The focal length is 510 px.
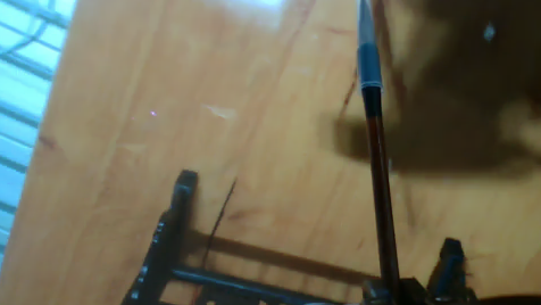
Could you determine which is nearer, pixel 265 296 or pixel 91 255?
pixel 265 296

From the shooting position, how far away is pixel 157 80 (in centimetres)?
42.5

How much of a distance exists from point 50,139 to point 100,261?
4.81 inches

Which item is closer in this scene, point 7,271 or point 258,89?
point 258,89

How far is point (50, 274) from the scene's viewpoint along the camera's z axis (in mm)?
501

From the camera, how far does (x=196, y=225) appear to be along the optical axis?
1.539 ft

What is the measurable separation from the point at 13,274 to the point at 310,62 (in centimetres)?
34.7

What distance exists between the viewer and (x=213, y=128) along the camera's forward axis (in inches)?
17.12

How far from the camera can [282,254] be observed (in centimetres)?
47.3

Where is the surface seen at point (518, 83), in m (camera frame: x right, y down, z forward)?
(0.197, -0.055, 0.399)

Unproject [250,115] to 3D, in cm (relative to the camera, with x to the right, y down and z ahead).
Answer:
(-1.6, -3.0, 42.8)

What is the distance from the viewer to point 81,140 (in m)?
0.449

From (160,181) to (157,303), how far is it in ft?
0.415

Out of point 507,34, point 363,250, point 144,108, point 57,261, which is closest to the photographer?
point 507,34

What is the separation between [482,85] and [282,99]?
160 millimetres

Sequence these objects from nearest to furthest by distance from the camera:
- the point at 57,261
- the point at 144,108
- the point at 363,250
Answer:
1. the point at 144,108
2. the point at 363,250
3. the point at 57,261

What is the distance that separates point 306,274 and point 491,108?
0.724 feet

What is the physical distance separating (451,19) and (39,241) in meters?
0.408

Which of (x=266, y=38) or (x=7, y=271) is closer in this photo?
(x=266, y=38)

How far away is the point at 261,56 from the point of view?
0.411 m

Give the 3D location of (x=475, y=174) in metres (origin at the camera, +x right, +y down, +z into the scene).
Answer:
(0.175, 0.019, 0.429)

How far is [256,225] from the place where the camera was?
0.465 m

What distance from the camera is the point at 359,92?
0.413 m
